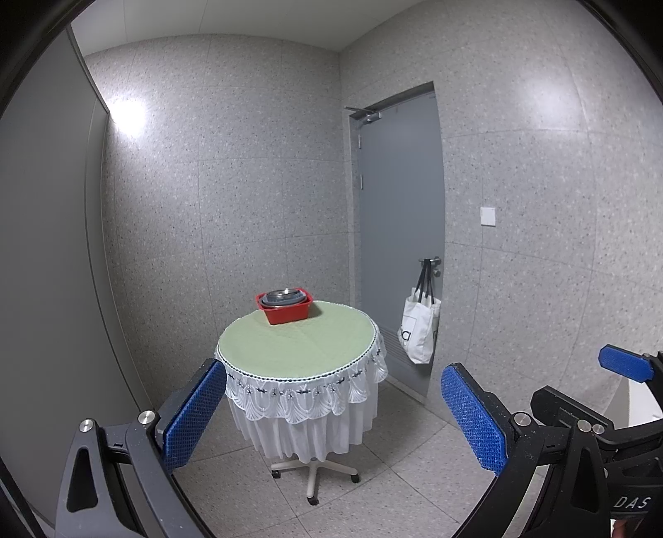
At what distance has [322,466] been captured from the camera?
121.0 centimetres

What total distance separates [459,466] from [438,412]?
52.4cm

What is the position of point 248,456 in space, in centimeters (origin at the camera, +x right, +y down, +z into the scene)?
(-53.3, 113.7, 135.5)

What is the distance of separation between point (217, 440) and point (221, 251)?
1.396 meters

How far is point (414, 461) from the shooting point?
4.247ft

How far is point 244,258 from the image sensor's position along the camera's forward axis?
1.914 m

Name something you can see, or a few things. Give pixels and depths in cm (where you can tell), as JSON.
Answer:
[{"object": "white wall switch", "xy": [488, 216], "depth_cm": 116.4}, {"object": "white tote bag", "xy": [419, 331], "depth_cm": 162.2}, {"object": "red tub", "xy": [286, 311], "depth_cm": 103.2}, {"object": "round table", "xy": [298, 344]}, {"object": "grey door", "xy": [398, 232], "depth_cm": 189.1}]

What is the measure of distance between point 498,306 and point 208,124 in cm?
231.5

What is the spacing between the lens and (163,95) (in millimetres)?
1295

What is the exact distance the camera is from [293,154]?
1.926m

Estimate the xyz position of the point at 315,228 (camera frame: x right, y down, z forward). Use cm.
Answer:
(-11.9, -46.6, 215.4)

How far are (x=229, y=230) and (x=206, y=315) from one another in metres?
0.678

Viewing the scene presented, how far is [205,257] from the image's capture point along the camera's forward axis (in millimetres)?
1765

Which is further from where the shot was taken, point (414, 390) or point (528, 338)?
point (414, 390)

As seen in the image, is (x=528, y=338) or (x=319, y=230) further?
(x=319, y=230)

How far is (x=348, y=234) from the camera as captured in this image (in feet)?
7.641

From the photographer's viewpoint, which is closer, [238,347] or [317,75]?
[238,347]

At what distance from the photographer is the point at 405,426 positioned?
5.329 feet
